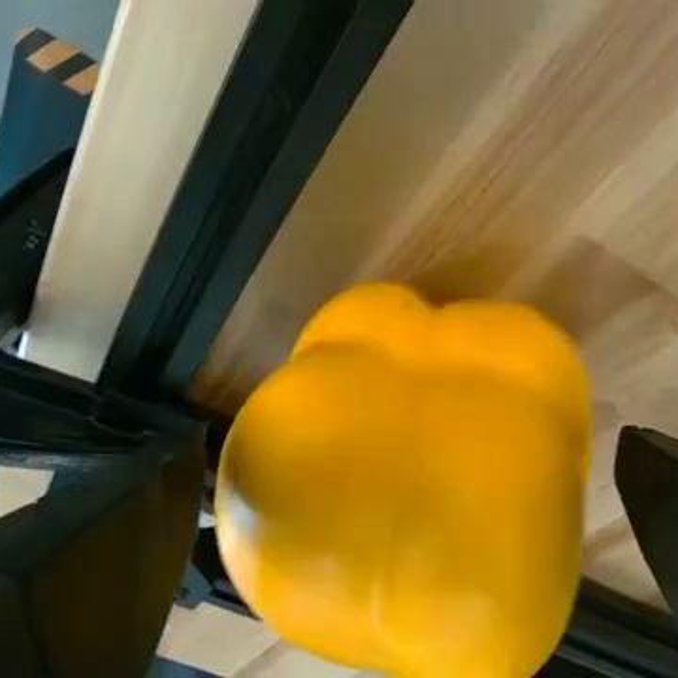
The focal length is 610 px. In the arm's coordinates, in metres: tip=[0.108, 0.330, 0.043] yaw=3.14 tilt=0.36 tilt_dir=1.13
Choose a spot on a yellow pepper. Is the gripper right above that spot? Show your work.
Yellow pepper: at (402, 481)
Going straight down, the gripper lands at: (415, 451)
Error right in the picture ≈ -0.001 m
Error up in the picture ≈ 0.005 m, ignoring height (the point only appears below the landing spot because of the viewpoint)
Picture right, in the arm's axes = (cos(yaw), sin(yaw)) = (cos(3.14), sin(3.14)) = (-1.000, 0.002)
Picture up, in the arm's axes = (-sin(yaw), cos(yaw)) = (-0.002, -1.000)
Move = error right × picture right + error up × picture up = -0.001 × (-1.000, 0.002) + 0.005 × (-0.002, -1.000) = (0.001, -0.005) m
New position = tip + move = (0.108, 0.330) + (0.001, -0.005) = (0.109, 0.325) m
Length of the move = √(0.001² + (-0.005)²) = 0.005 m
Lined up (within 0.02 m)? 0.005 < 0.02, so yes
